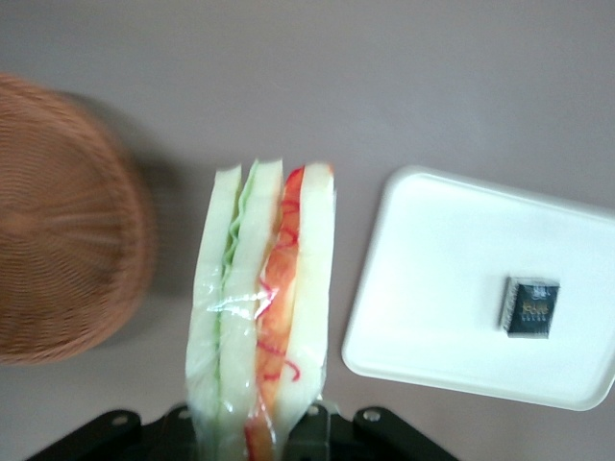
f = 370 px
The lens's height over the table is 17 inches.
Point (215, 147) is 0 inches above the table.
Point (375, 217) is 0 inches above the table.
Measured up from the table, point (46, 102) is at 2 inches.
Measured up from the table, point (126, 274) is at 1 inch.
